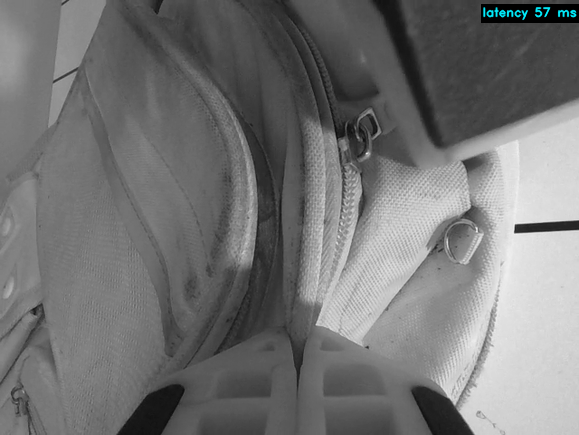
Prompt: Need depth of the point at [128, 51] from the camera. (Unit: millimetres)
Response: 136 millimetres

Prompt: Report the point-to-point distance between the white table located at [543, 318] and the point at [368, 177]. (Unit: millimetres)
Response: 112 millimetres

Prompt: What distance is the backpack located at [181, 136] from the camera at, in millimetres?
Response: 116 millimetres

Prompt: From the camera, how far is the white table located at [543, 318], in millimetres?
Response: 146 millimetres

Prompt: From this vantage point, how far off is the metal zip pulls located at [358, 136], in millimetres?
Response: 91 millimetres

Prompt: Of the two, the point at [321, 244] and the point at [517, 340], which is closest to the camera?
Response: the point at [321, 244]

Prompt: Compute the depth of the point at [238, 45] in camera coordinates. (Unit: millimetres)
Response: 110 millimetres

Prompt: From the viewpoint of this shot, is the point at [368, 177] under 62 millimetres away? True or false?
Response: false

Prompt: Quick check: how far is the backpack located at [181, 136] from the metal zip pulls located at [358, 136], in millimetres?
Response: 59 millimetres

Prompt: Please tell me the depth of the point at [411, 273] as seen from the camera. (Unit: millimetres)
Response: 106 millimetres

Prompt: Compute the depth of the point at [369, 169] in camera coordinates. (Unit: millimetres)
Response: 93 millimetres

